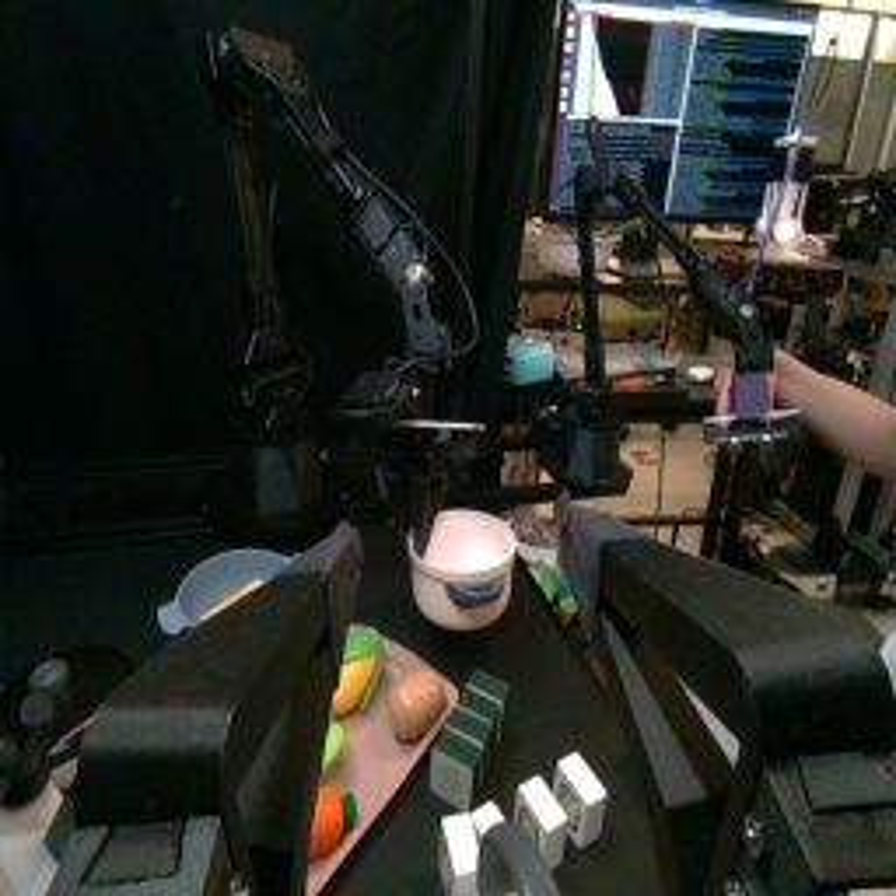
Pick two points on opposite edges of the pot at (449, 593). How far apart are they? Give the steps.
True span ≈ 13.0 cm
Edge pixels: (462, 512), (462, 628)
Apparent span = 628 − 512 = 116 px
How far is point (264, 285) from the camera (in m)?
0.613
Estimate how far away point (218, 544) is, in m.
0.697
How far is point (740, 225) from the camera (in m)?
1.076
